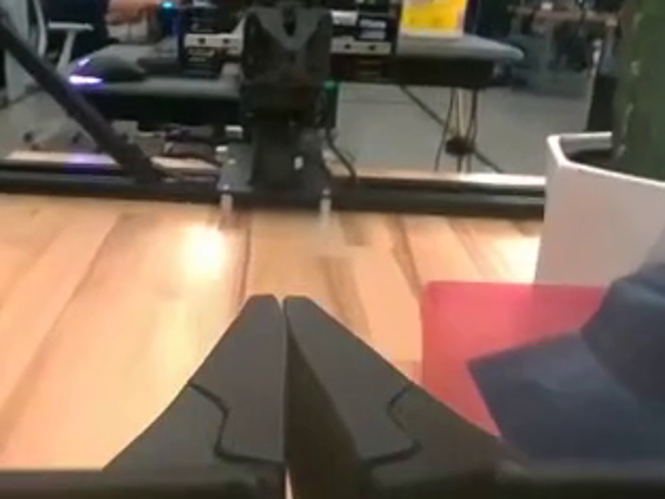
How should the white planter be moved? Keep it upright and move it slowly so that nothing tips or spills out.
Which one is less deep in the scene, the table @ (x=30, y=313) or point (x=183, y=83)? the table @ (x=30, y=313)
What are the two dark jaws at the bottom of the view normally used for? They are used to grip and hold objects.
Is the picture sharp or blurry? Somewhat blurry
The table @ (x=30, y=313) and point (x=236, y=3): distance? 31.1 centimeters
